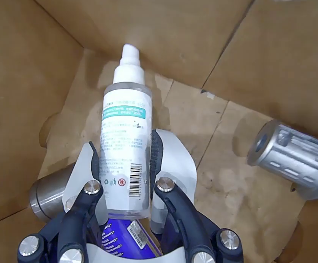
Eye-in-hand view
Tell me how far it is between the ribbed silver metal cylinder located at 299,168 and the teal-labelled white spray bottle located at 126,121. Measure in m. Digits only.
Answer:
0.142
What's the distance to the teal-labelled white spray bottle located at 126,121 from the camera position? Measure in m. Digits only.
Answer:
0.121
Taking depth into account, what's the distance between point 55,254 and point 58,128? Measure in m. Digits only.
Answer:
0.181
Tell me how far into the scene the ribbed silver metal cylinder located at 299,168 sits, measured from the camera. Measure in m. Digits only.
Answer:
0.149
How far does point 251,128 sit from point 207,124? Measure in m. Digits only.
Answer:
0.045
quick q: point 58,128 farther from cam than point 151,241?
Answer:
Yes
